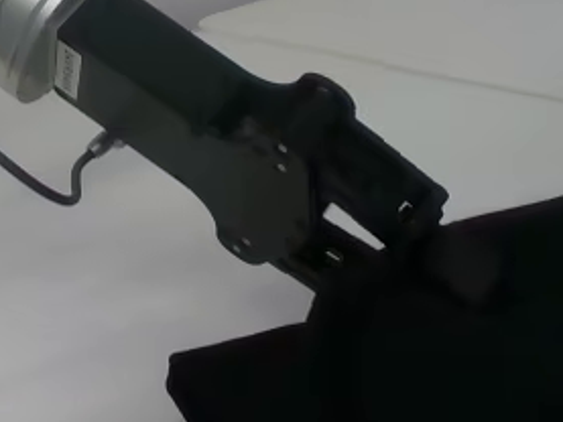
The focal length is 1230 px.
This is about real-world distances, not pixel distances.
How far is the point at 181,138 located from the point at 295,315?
0.362 feet

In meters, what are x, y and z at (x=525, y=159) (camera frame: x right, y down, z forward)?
(0.112, -0.024, 0.575)

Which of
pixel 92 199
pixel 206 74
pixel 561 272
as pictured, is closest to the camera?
pixel 206 74

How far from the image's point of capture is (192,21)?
0.986 metres

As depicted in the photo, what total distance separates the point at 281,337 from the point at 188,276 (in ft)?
0.263

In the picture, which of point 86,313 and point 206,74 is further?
point 86,313

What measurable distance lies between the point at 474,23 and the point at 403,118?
0.655 ft

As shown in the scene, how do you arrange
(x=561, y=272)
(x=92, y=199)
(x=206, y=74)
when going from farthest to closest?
1. (x=92, y=199)
2. (x=561, y=272)
3. (x=206, y=74)

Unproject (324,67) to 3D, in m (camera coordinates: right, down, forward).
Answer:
(0.027, -0.090, 0.769)

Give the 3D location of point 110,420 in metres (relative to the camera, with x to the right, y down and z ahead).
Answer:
(-0.055, 0.067, 0.400)

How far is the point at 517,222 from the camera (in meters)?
0.485

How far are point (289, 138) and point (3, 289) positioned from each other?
20.0cm

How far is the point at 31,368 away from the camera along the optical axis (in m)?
0.440

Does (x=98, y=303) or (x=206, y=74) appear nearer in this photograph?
(x=206, y=74)

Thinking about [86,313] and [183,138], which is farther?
[86,313]

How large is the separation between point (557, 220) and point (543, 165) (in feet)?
0.292

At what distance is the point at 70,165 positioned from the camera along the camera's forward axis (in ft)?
2.132

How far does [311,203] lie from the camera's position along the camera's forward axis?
14.41 inches

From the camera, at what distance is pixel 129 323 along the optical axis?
0.464 metres

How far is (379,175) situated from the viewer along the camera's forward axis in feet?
1.221

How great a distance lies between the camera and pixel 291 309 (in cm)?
45.9

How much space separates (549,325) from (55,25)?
186 mm

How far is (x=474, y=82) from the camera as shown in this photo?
70.0 centimetres
